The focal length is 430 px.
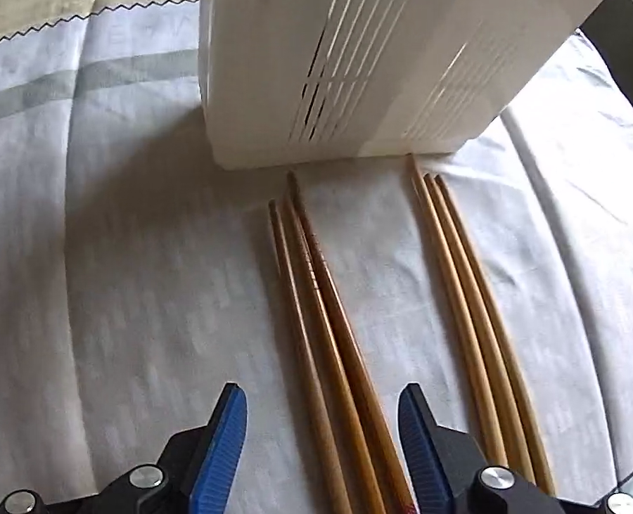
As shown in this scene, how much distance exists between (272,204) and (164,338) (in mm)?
71

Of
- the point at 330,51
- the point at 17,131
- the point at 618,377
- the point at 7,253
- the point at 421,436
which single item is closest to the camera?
the point at 421,436

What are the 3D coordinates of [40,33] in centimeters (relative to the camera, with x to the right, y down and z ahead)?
(-16.6, -13.9, 19.7)

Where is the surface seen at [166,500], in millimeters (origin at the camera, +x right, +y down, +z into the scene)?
(-30, 47, 72)

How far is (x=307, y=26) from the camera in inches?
4.54

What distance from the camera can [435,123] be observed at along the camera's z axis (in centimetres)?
18.4

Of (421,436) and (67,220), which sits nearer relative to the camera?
(421,436)

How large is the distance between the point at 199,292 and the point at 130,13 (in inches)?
7.20

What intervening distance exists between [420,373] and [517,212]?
108 millimetres

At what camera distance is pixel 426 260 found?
0.191 metres

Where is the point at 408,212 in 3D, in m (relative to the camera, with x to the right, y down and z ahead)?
(0.043, -0.021, 0.198)

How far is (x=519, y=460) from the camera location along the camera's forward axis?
160mm

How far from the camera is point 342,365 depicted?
0.162 metres

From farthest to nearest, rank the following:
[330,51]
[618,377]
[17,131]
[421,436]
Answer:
[618,377] > [17,131] > [330,51] > [421,436]

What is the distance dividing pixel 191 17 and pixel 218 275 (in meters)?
0.164

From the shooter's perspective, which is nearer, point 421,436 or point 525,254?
point 421,436

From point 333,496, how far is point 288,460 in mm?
22

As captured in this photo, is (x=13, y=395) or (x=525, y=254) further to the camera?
(x=525, y=254)

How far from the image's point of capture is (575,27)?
128 mm

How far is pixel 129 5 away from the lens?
21.8cm

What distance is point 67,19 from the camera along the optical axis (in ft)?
0.672

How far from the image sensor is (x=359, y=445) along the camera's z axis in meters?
0.150

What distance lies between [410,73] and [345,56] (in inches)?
1.13
